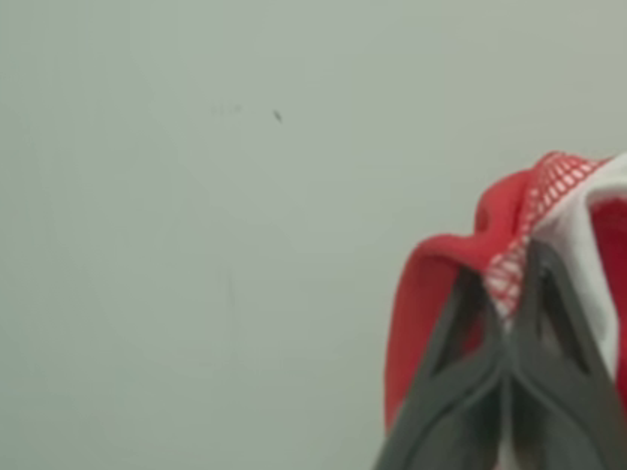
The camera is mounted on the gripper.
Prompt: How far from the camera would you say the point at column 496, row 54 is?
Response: The depth is 65.6 centimetres.

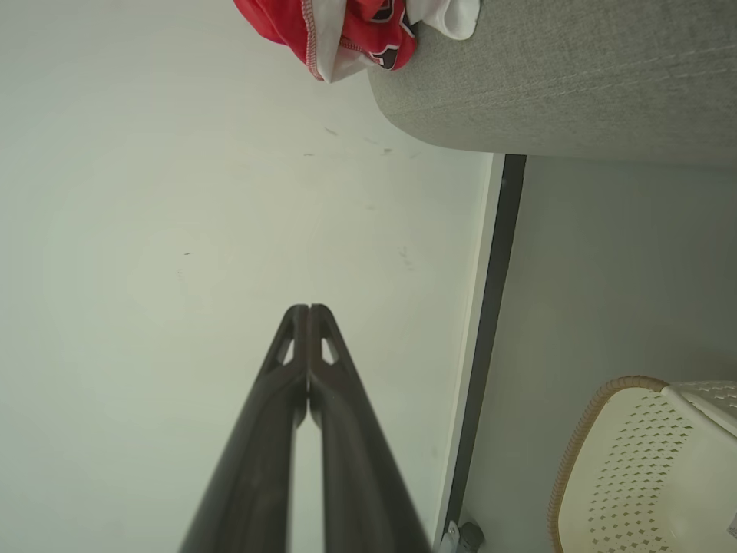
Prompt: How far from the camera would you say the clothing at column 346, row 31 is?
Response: The depth is 25.2 centimetres.

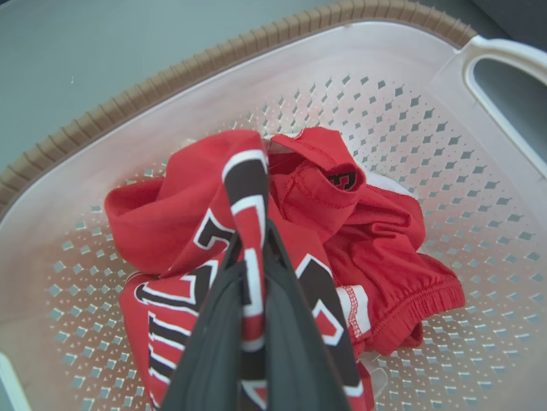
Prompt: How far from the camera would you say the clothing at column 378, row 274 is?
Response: The depth is 18.2 centimetres.

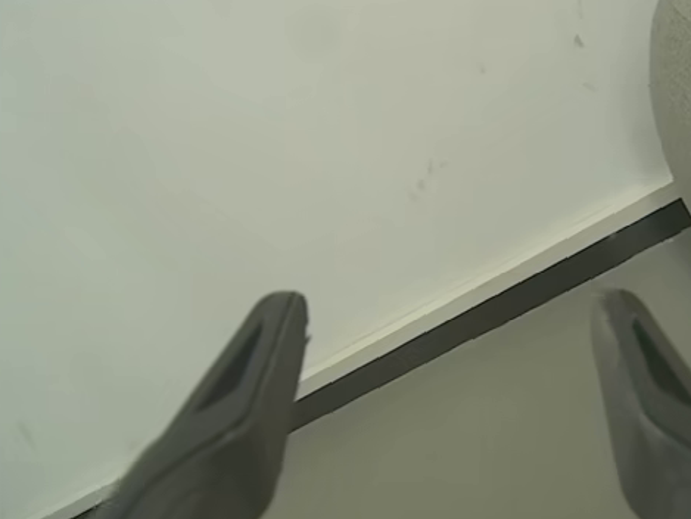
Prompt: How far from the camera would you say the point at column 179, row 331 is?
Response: The depth is 80.8 centimetres.

